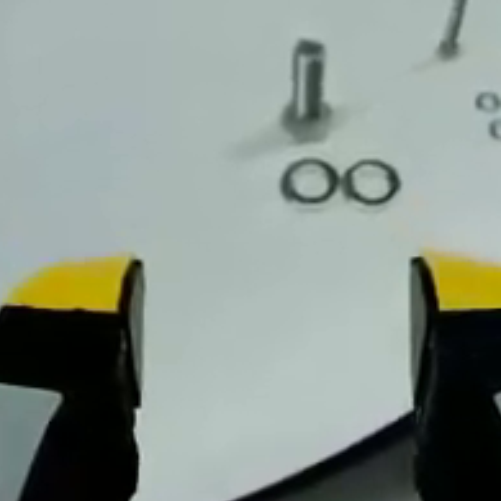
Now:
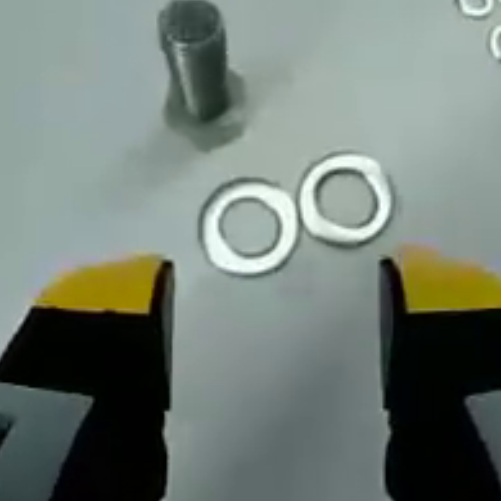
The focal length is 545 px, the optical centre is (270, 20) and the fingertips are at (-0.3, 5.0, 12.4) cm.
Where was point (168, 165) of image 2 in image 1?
[270, 146]
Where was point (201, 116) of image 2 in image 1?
[302, 117]
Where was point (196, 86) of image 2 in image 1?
[305, 92]
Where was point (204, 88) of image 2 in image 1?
[308, 96]
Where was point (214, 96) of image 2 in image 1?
[312, 105]
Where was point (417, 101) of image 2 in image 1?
[434, 145]
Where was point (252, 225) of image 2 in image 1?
[313, 184]
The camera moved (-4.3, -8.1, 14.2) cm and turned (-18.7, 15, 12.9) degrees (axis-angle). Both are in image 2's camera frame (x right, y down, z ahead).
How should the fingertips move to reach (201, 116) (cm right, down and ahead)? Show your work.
Match in image 1: (302, 117)
Lens distortion: small
Corrected for the turn = (302, 117) rotated by (18.7, -15, -12.9) degrees = (159, -55)
Disparity in y = -55 - 116 = -171 px
Pixels from centre = -55 - 20 = -75 px
Depth = (focal length × move down - pixels from centre × move ahead) / disparity = (545 × (-8.1) - (-75) × 14.2) / (-171) = (-4414.5 - (-1065)) / (-171) = -3349.5 / (-171) = 19.6 cm
Right of the camera = (x - centre x) × depth / focal length = (201 - 270) × 19.6 / 545 = -2.5 cm
Down from the camera = (y - centre y) × depth / focal length = (116 - 20) × 19.6 / 545 = 3.5 cm
From the fingertips = (right, down, depth) - fingertips = (-2.5, 3.5, 19.6) - (-0.3, 5.0, 12.4) = (-2.2, -1.5, 7.2) cm
Is that point where the fingertips would close? no
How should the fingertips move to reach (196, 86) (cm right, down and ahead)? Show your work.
Match in image 1: (305, 92)
Lens distortion: small
Corrected for the turn = (305, 92) rotated by (18.7, -15, -12.9) degrees = (155, -81)
Disparity in y = -81 - 86 = -167 px
Pixels from centre = -81 - 20 = -101 px
Depth = (focal length × move down - pixels from centre × move ahead) / disparity = (545 × (-8.1) - (-101) × 14.2) / (-167) = (-4414.5 - (-1434.2)) / (-167) = -2980.3 / (-167) = 17.8 cm
Right of the camera = (x - centre x) × depth / focal length = (196 - 270) × 17.8 / 545 = -2.4 cm
Down from the camera = (y - centre y) × depth / focal length = (86 - 20) × 17.8 / 545 = 2.2 cm
From the fingertips = (right, down, depth) - fingertips = (-2.4, 2.2, 17.8) - (-0.3, 5.0, 12.4) = (-2.1, -2.8, 5.4) cm
Is that point where the fingertips would close? no
